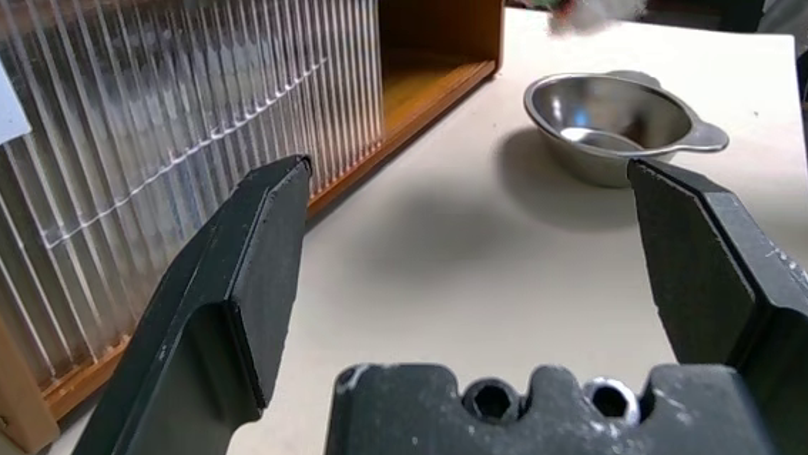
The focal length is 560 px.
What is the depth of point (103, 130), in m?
0.227
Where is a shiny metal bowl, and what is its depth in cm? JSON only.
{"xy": [597, 120], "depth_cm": 45.5}
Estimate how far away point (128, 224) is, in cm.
24.7
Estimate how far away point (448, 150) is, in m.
0.436
